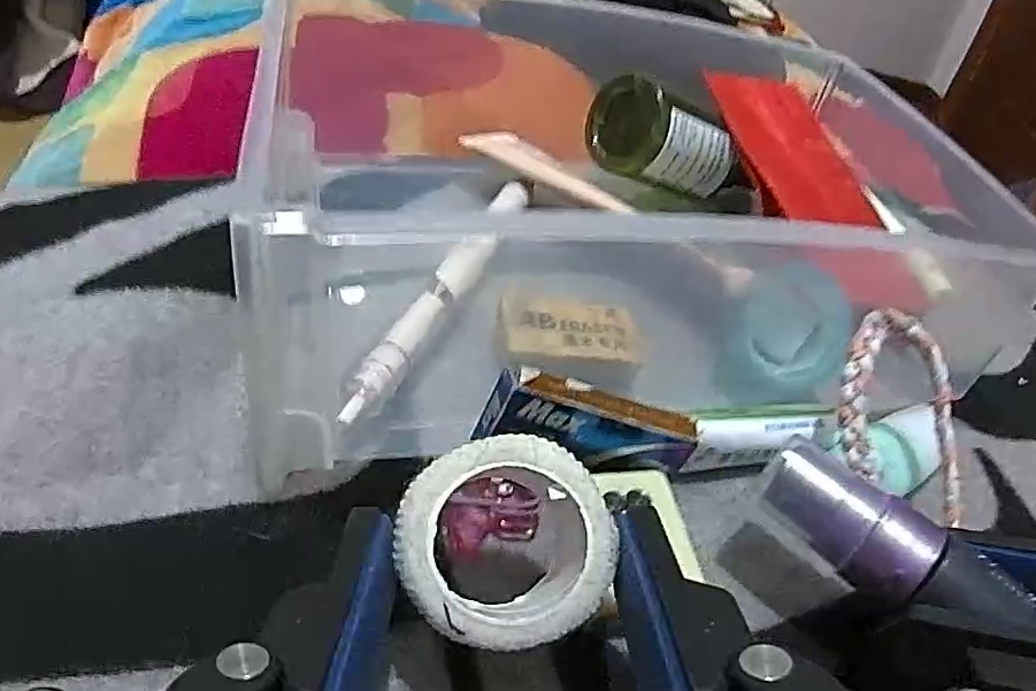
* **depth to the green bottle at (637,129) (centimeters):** 25.1
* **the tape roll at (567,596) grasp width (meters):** 0.037
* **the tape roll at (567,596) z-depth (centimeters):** 11.2
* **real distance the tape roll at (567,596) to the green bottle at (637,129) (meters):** 0.189
